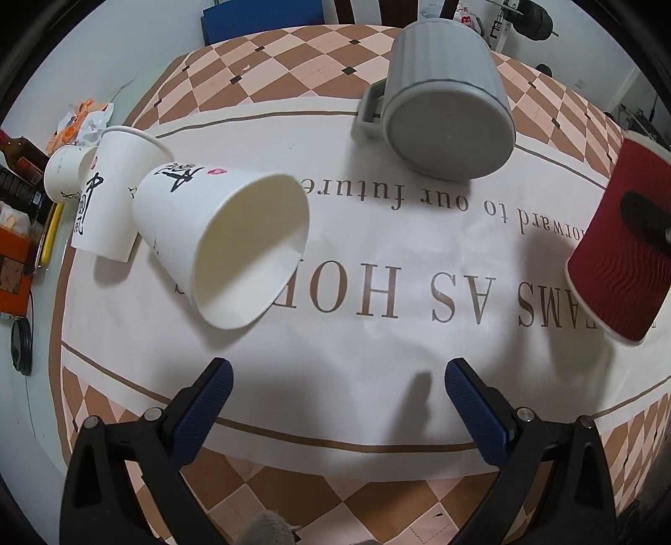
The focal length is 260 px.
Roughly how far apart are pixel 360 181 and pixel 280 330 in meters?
0.10

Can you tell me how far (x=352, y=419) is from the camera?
0.393 ft

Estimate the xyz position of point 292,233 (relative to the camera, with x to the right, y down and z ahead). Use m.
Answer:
(-0.023, -0.026, 0.131)

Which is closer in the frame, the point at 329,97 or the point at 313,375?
the point at 313,375

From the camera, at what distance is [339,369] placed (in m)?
0.13

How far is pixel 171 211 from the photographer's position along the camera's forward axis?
8.2 centimetres

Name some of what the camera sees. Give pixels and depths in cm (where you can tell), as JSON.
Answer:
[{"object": "grey mug", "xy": [445, 113], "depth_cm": 9.4}, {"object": "red cup", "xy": [621, 252]}, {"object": "white paper cup", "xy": [227, 243]}]

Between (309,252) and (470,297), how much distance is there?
0.309 ft

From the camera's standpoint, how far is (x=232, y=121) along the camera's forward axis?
172 mm

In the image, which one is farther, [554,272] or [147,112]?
[147,112]

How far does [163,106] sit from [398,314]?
32.9 centimetres

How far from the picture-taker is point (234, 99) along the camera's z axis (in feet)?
0.59

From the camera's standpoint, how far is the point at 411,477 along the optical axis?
0.358 feet

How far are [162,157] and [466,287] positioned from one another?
0.707 ft

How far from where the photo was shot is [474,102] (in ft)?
0.27

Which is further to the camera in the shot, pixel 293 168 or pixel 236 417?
pixel 293 168

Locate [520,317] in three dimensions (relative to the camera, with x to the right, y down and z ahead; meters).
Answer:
(0.111, 0.021, 0.125)

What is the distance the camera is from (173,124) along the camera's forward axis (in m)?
0.18
